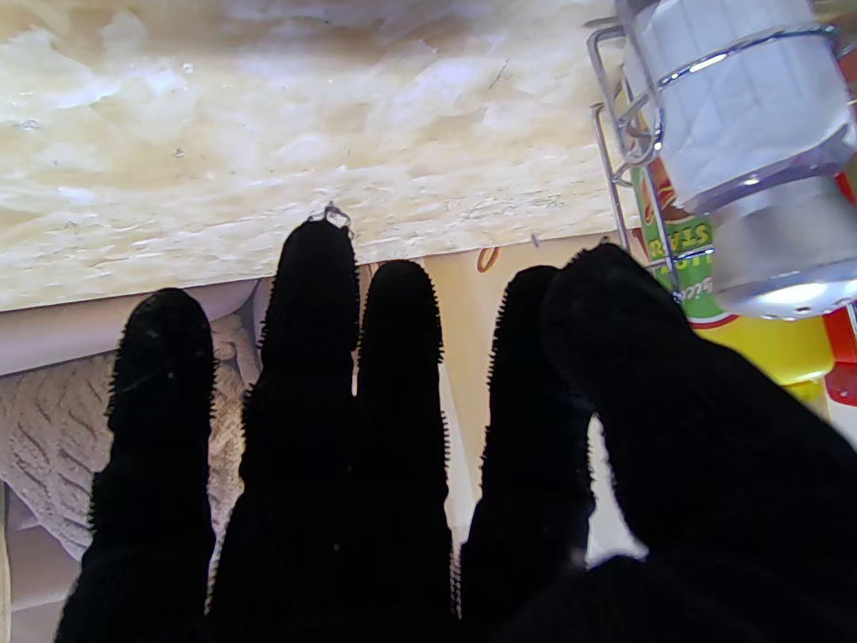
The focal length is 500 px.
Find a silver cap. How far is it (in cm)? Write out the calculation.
Position in the image: (803, 258)
Edge pixels: (771, 188), (818, 314)
Size in pixels = √((818 − 771)² + (314 − 188)²) = 134 px
Actual size ≈ 3.3 cm
Distance = focal length × actual size ÷ size in pixels = 500 × 3.3 ÷ 134 = 12.3 cm
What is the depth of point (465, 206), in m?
0.316
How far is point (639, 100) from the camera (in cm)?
14.1
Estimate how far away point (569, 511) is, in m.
0.103
